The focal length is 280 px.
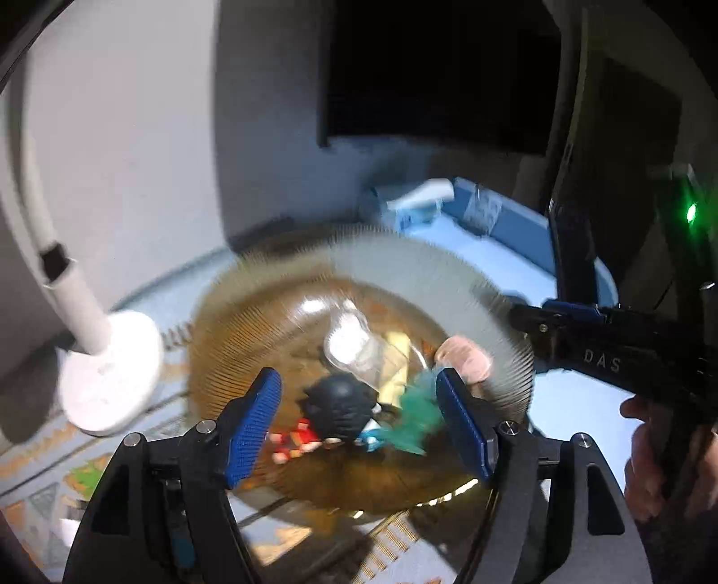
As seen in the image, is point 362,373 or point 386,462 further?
point 362,373

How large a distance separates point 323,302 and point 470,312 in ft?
0.506

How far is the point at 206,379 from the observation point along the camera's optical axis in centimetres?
16.5

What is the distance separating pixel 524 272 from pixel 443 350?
0.914 feet

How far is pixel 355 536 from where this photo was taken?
0.139m

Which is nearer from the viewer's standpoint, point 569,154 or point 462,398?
point 462,398

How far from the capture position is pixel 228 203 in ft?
1.026

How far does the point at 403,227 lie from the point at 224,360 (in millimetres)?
347

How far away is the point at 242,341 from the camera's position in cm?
22.9

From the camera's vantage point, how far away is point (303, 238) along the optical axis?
10.91 inches

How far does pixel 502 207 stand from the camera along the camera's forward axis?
0.420 m

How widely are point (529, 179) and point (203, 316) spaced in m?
1.415

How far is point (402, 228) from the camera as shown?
43.9cm

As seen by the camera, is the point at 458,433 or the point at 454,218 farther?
the point at 454,218

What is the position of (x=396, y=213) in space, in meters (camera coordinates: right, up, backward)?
(0.063, 0.135, -0.412)

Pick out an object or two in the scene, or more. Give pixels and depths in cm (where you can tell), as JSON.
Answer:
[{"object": "clear bottle", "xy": [355, 348]}, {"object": "black round toy", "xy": [341, 404], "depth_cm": 17.0}, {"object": "patterned mat", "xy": [45, 476]}, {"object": "amber ribbed glass bowl", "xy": [278, 324]}]

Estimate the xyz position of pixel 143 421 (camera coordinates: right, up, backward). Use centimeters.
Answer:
(-19.3, -11.0, -17.8)

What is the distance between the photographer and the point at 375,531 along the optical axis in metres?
0.143
